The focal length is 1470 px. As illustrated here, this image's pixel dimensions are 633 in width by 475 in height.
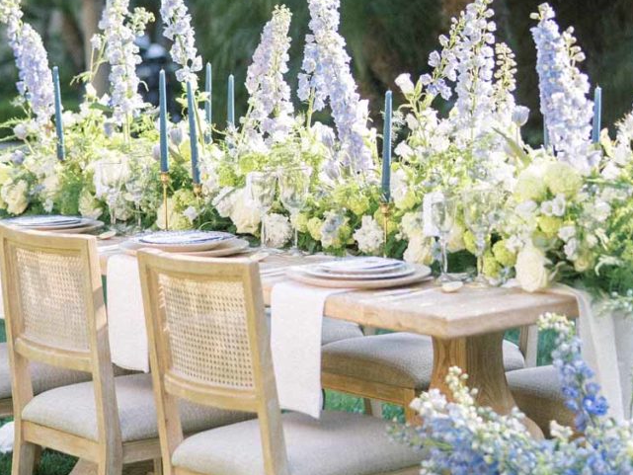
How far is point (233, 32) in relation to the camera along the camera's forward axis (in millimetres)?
11001

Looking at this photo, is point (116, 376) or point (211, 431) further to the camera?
point (116, 376)

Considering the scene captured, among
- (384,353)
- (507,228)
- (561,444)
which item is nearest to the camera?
(561,444)

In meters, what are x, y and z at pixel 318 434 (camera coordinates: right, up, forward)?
(0.00, -0.48, 3.57)

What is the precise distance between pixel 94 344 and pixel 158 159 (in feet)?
3.24

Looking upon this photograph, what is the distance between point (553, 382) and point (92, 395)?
1.32 metres

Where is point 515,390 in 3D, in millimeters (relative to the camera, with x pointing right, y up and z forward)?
(572, -439, 4201)

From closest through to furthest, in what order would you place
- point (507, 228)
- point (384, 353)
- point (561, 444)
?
point (561, 444) < point (507, 228) < point (384, 353)

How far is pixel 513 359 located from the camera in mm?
4555

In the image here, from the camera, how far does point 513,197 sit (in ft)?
11.6

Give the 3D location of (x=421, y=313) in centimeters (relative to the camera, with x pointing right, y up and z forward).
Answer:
(23, -17, 327)

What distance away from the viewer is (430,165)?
152 inches

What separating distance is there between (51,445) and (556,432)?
1.66 metres

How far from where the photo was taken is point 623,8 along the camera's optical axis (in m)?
10.3

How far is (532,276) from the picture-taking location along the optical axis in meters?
3.45

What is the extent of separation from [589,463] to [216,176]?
78.5 inches

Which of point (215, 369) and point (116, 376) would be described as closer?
point (215, 369)

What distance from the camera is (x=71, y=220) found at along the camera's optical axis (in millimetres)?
4771

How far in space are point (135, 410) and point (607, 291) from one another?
1315mm

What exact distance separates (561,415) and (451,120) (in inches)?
34.6

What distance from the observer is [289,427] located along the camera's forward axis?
365cm

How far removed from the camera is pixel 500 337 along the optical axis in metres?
3.89

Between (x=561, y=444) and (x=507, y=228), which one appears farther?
(x=507, y=228)
